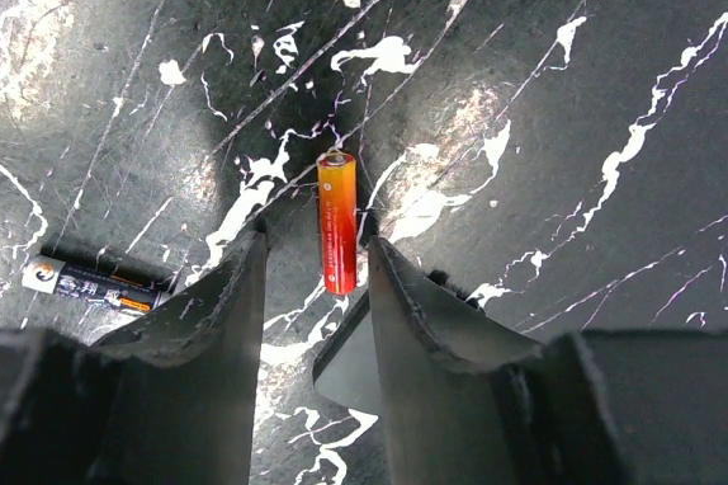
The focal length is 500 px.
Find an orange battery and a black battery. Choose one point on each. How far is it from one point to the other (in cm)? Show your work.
Orange battery: at (338, 221), depth ≈ 14.0 cm
Black battery: at (94, 282), depth ≈ 14.7 cm
Offset in the image plane ≈ 7.5 cm
Depth offset = 14.7 - 14.0 = 0.7 cm
Distance = √(offset in the image plane² + depth offset²) = √(7.5² + 0.7²) = 7.5 cm
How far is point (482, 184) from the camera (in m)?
0.15
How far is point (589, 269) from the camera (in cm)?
16.5
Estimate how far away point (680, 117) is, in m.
0.14
